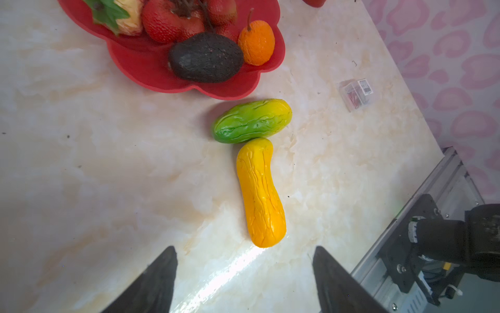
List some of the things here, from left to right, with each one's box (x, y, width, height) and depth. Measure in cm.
red scalloped tray: [58, 0, 227, 100], 19.7 cm
red fruit: [142, 0, 40, 43], 18.4 cm
dark avocado: [168, 32, 76, 51], 19.8 cm
red fruit: [177, 16, 28, 26], 21.1 cm
green yellow cucumber: [212, 99, 80, 44], 21.3 cm
red fruit: [215, 24, 25, 19], 23.5 cm
yellow squash: [236, 138, 50, 110], 19.1 cm
orange fruit: [238, 9, 37, 57], 22.2 cm
small clear plastic box: [338, 79, 38, 33], 33.1 cm

